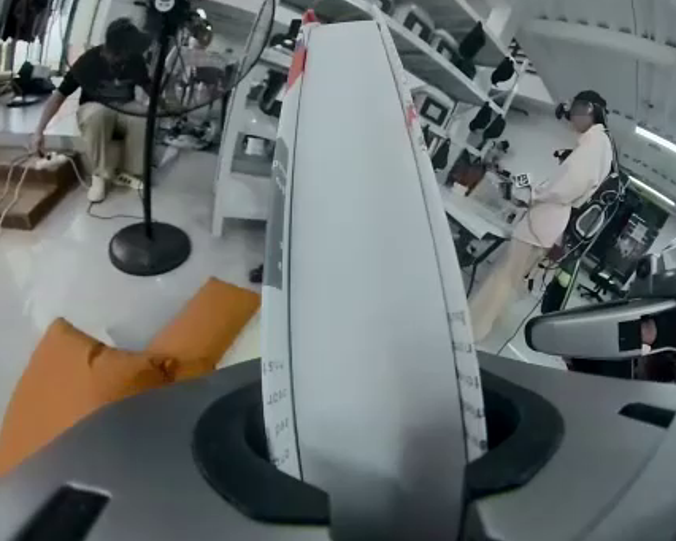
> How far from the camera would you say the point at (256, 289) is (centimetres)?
approximately 118.8 centimetres
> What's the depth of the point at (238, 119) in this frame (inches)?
approximately 39.0 inches
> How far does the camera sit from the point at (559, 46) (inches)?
approximately 51.2 inches
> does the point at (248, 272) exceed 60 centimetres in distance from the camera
yes
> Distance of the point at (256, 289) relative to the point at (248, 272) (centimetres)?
approximately 13.4 centimetres
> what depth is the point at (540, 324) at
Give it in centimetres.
approximately 13.4 centimetres
